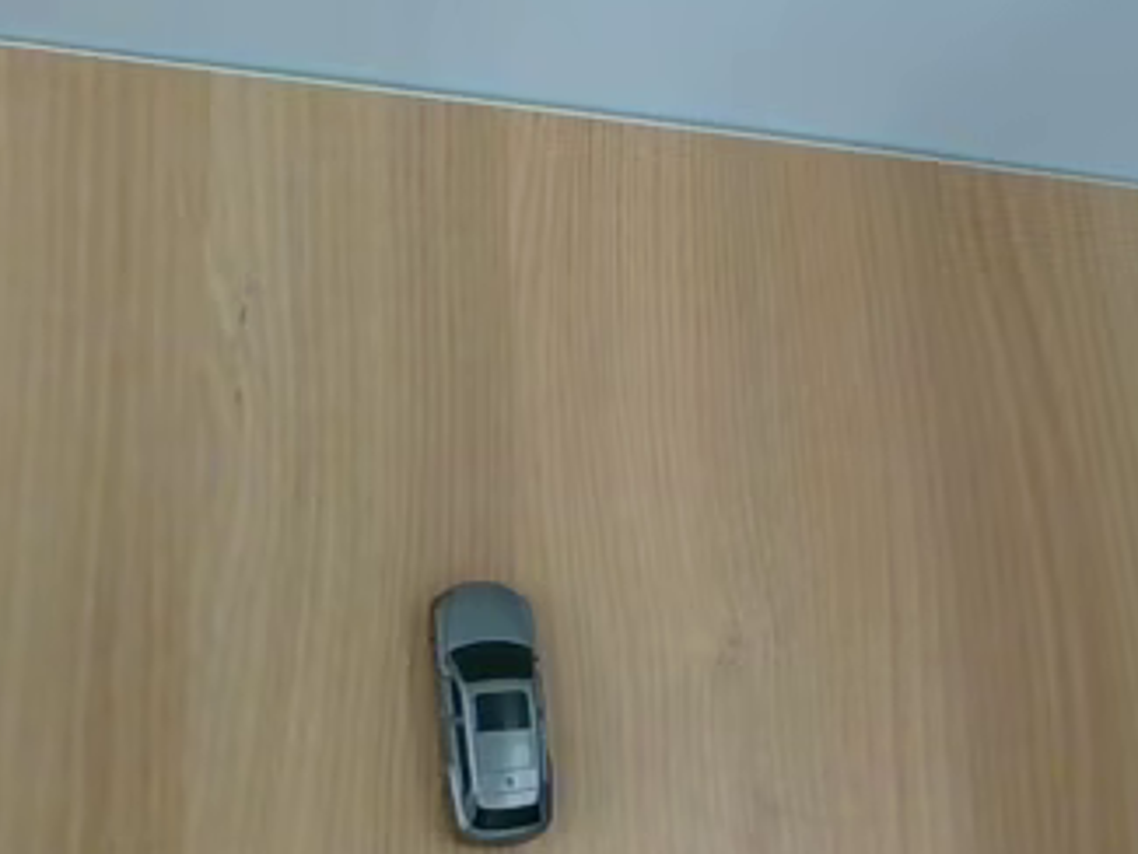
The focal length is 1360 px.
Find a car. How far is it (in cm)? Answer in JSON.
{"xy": [484, 624], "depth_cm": 34.9}
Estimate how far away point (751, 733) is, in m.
0.382
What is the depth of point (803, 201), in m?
0.432
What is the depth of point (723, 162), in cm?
42.7
